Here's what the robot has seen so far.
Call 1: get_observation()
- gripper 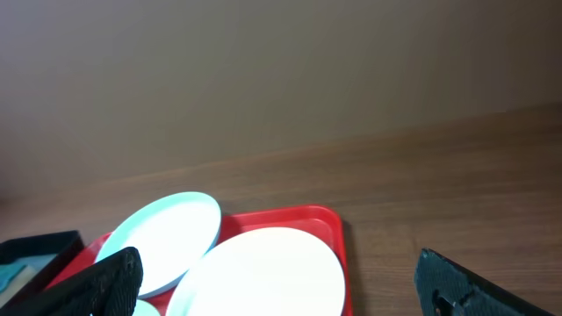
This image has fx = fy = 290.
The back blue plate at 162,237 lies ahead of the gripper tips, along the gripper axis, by 10.8 inches.
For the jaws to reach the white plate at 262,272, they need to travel 0.8 inches to the left, 7.4 inches down and 6.8 inches forward.
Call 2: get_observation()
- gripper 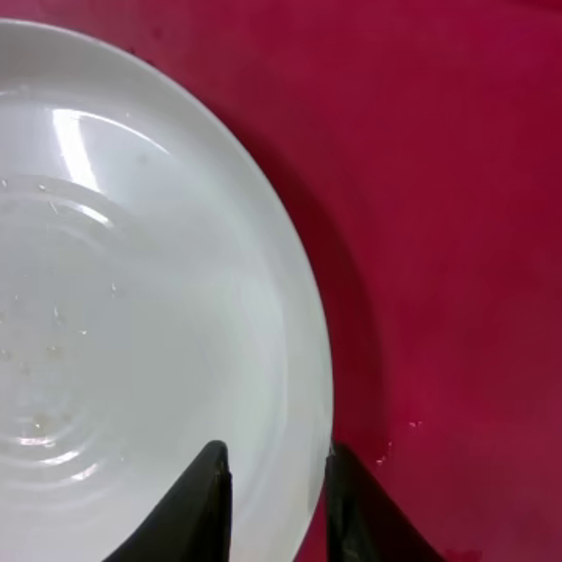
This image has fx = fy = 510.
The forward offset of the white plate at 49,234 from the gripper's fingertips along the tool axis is 2.5 inches.
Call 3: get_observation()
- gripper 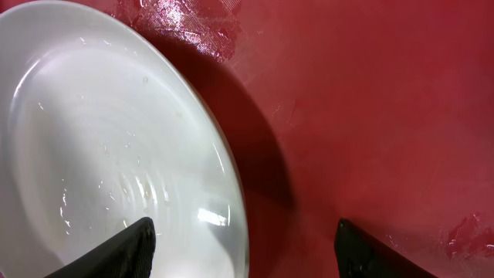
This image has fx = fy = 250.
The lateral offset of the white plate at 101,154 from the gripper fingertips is 2.7 inches to the left.
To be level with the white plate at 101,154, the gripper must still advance 1.3 inches.
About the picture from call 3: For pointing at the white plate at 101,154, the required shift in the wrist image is up.
